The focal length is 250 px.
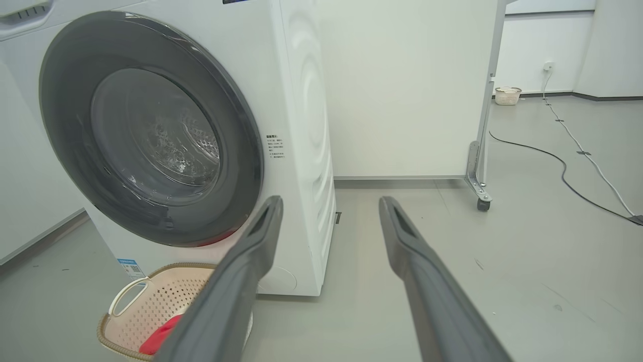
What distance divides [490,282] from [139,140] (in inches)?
36.64

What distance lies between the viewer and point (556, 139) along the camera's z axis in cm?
142.5

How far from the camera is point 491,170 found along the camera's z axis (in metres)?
1.197

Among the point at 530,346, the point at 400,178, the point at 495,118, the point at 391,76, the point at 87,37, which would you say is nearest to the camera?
the point at 87,37

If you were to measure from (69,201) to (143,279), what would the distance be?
2.754 ft

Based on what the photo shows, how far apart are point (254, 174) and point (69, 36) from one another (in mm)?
376

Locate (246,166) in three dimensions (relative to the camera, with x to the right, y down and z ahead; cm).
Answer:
(-13.9, -6.6, 45.6)

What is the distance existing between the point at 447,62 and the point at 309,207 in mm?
726

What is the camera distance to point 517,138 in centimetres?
153.0

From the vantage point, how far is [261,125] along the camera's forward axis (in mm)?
439

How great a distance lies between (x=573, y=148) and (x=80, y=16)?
1.989m

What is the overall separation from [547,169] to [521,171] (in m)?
0.117

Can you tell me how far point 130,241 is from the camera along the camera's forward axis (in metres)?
0.645

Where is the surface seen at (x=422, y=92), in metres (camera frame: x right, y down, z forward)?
(0.366, -0.399, 0.889)

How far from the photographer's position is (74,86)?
431 mm

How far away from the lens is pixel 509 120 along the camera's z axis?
6.163 ft

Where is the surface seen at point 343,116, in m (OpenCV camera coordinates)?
(0.087, -0.343, 0.993)

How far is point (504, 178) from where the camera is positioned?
1114mm

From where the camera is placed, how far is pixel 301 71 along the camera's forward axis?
0.509 meters

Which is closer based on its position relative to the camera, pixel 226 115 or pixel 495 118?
pixel 226 115

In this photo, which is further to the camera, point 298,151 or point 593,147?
point 593,147

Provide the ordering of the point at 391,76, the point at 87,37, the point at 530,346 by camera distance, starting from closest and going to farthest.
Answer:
the point at 87,37 < the point at 530,346 < the point at 391,76

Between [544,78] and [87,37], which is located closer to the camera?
[87,37]
